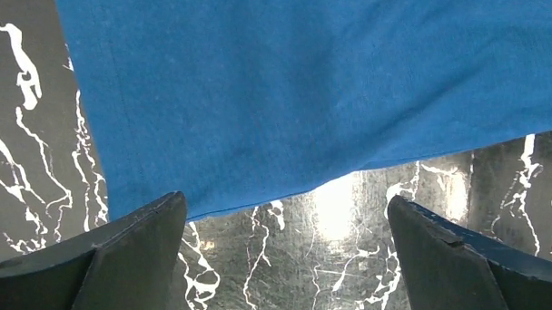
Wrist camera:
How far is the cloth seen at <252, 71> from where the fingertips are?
11.5 cm
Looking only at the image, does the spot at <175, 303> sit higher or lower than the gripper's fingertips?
lower
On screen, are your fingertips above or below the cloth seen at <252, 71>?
below
